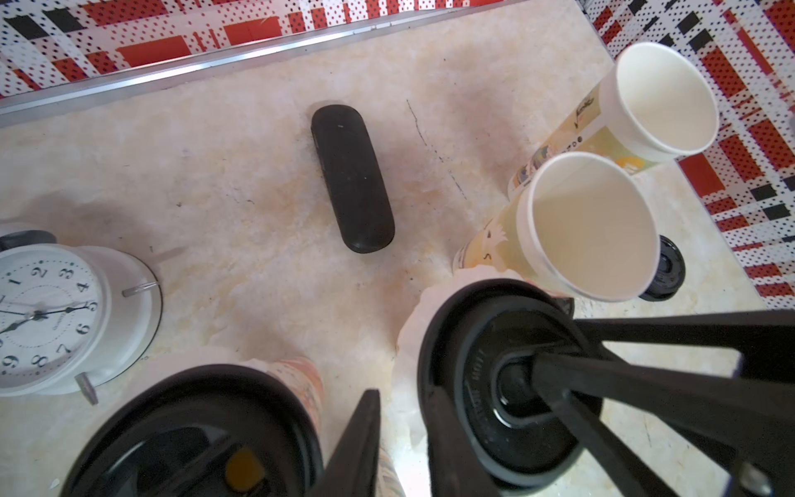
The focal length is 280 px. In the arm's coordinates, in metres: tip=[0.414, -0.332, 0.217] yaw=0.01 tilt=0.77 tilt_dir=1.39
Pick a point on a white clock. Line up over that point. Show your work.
White clock: pixel (75, 332)
Spot straight below the gripper: (366, 356)
Error right in the image ≈ -0.225 m
Error up in the image ≈ 0.024 m
Image right, in the arm's axes = (cos(yaw), sin(yaw)) = (cos(0.01), sin(0.01)) = (1.000, 0.010)
Image up, in the arm's axes = (-sin(yaw), cos(yaw)) = (-0.010, 1.000)
Move = error right × image right + error up × image up = -0.225 × (1.000, 0.010) + 0.024 × (-0.010, 1.000) = (-0.225, 0.022) m
Target = tip + move = (0.414, -0.332) + (-0.225, 0.022) = (0.189, -0.310) m
Distance to move = √((-0.225)² + 0.022²) = 0.226 m
Already lined up (within 0.02 m)? 0.226 ≥ 0.02, so no
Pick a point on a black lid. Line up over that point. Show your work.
Black lid: pixel (669, 278)
Spot straight below the gripper: (366, 356)
Error right in the image ≈ 0.380 m
Error up in the image ≈ 0.080 m
Image right, in the arm's axes = (cos(yaw), sin(yaw)) = (cos(0.01), sin(0.01)) = (1.000, 0.010)
Image up, in the arm's axes = (-sin(yaw), cos(yaw)) = (-0.010, 1.000)
Move = error right × image right + error up × image up = 0.380 × (1.000, 0.010) + 0.080 × (-0.010, 1.000) = (0.379, 0.084) m
Target = tip + move = (0.414, -0.332) + (0.379, 0.084) = (0.793, -0.248) m
Distance to move = √(0.379² + 0.084²) = 0.388 m
Already lined up (within 0.02 m)? 0.388 ≥ 0.02, so no
